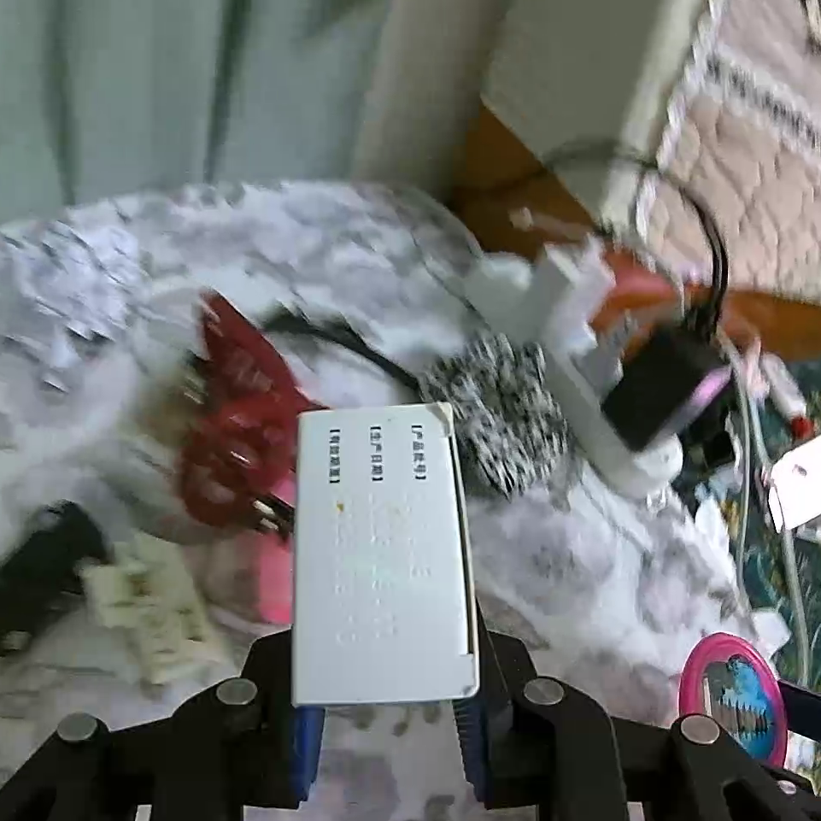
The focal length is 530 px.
**Question:** Could the gripper sweep through the whole left half of the photo and hit the phone?
**Answer:** no

**Question:** If a hand at the photo's centre reaches for the phone, does it go right or left?
**Answer:** right

